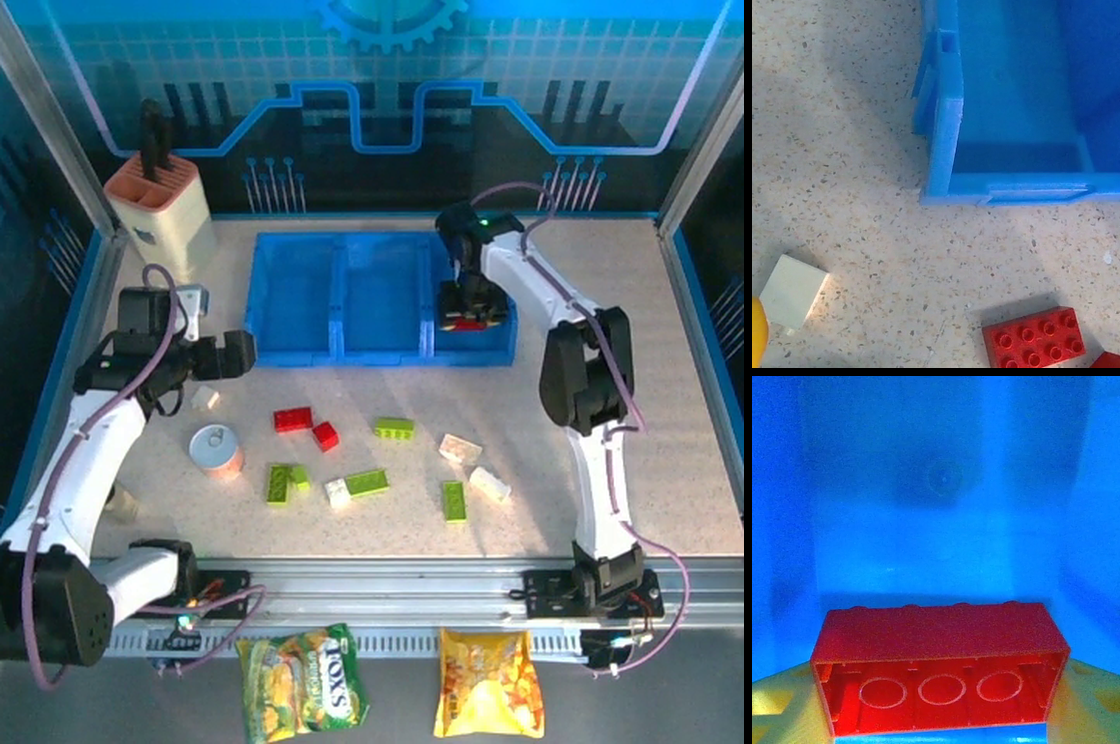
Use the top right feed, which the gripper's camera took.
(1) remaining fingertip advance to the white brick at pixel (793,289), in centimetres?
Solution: 10.7 cm
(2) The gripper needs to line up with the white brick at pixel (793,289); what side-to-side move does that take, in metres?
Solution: left 0.097 m
